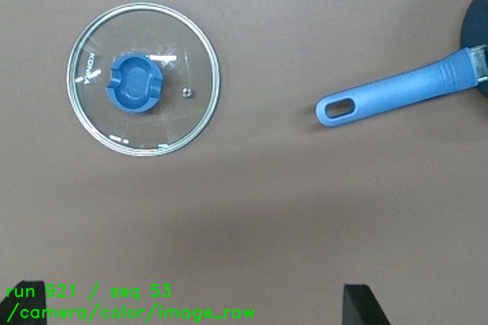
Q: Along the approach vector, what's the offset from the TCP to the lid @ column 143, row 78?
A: 0.360 meters
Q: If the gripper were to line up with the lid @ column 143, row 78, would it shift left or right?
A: left
